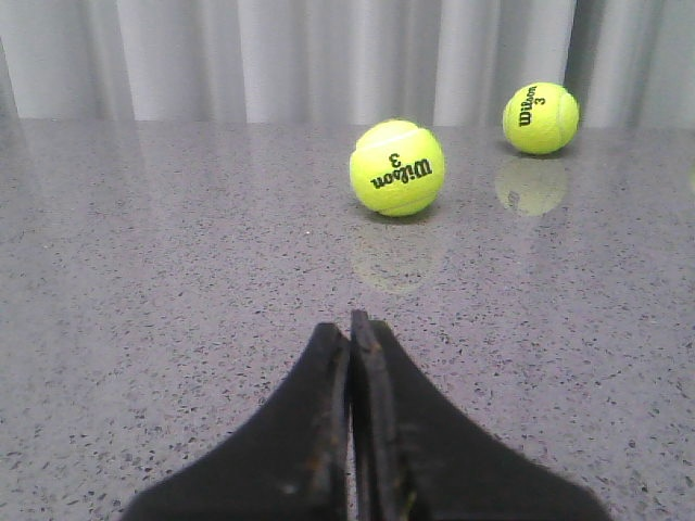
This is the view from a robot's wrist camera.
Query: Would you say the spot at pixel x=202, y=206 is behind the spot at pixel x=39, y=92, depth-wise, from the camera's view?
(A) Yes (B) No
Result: (B)
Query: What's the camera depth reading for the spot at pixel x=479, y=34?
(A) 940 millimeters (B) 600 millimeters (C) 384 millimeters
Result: (B)
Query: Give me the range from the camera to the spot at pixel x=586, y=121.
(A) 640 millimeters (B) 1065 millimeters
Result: (A)
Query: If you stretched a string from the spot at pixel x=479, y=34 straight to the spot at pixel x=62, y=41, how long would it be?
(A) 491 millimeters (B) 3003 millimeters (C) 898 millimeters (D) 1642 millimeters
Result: (A)
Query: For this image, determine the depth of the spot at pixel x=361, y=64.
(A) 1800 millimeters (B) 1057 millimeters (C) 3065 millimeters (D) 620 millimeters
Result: (D)
